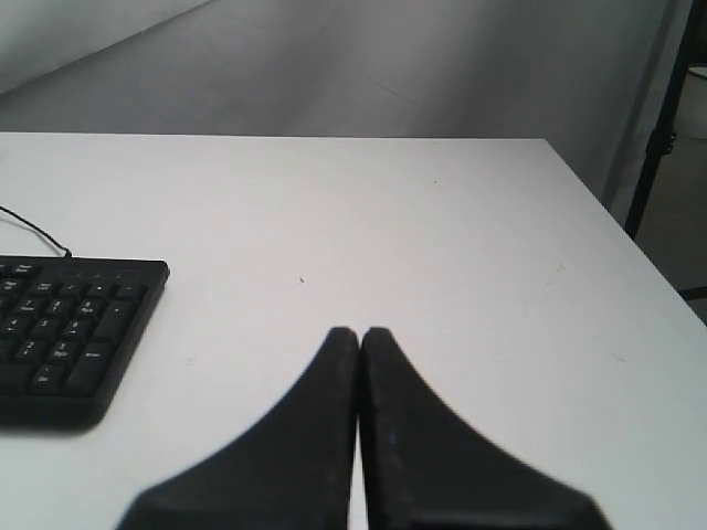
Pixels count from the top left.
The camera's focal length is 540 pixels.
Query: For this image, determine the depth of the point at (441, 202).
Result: The estimated depth of the point at (441, 202) from the camera is 53.3 cm.
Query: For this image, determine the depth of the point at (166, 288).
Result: The estimated depth of the point at (166, 288) from the camera is 40.6 cm.
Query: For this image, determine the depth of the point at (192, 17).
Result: The estimated depth of the point at (192, 17) from the camera is 78.4 cm.
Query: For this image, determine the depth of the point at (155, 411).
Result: The estimated depth of the point at (155, 411) from the camera is 31.4 cm.
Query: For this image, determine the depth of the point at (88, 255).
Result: The estimated depth of the point at (88, 255) from the camera is 43.8 cm.
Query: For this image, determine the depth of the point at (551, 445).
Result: The estimated depth of the point at (551, 445) from the camera is 30.4 cm.
